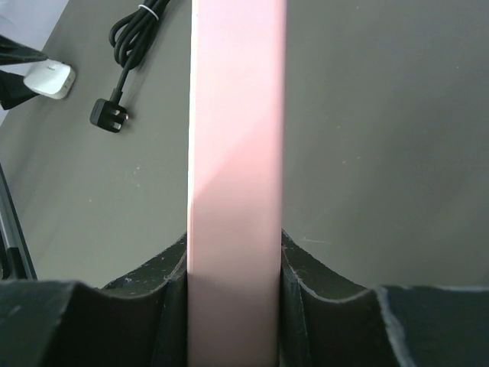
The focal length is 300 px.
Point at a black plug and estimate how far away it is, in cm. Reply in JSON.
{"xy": [109, 116], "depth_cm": 36.0}
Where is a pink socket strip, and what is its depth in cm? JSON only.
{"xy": [238, 36], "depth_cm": 8.2}
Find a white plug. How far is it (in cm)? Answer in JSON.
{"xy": [50, 78], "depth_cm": 47.2}
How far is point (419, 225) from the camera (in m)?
0.186
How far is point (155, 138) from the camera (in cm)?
34.0
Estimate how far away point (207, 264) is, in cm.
8.2
